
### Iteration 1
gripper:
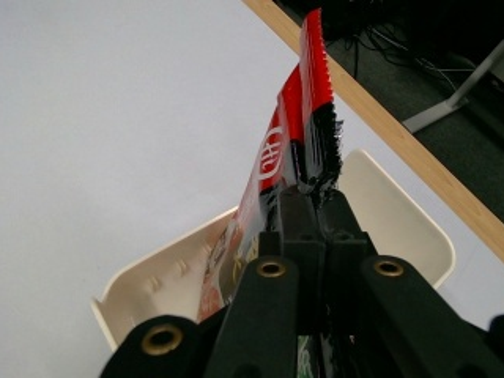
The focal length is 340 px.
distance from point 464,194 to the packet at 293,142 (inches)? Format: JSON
{"result_in": 16.6}
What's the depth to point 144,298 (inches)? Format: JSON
{"result_in": 10.9}
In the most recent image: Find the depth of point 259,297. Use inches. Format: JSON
{"result_in": 2.5}

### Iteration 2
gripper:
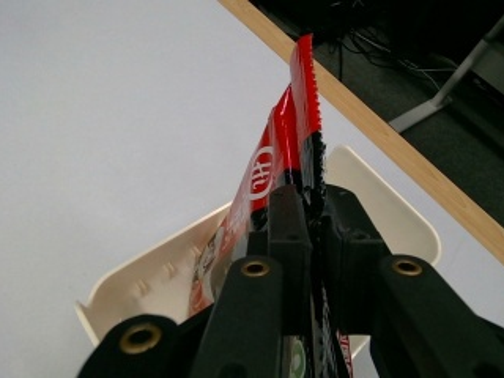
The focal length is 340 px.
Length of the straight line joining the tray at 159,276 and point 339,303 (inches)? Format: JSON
{"result_in": 9.1}
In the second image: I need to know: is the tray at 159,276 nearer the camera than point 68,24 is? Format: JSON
{"result": true}
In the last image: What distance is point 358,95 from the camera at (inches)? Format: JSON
{"result_in": 62.8}
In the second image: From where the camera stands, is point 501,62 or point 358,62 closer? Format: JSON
{"result": "point 501,62"}
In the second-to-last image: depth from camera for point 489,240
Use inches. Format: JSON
{"result_in": 16.0}
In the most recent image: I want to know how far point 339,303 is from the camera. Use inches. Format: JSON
{"result_in": 3.0}
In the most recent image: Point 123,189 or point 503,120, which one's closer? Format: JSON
{"result": "point 123,189"}
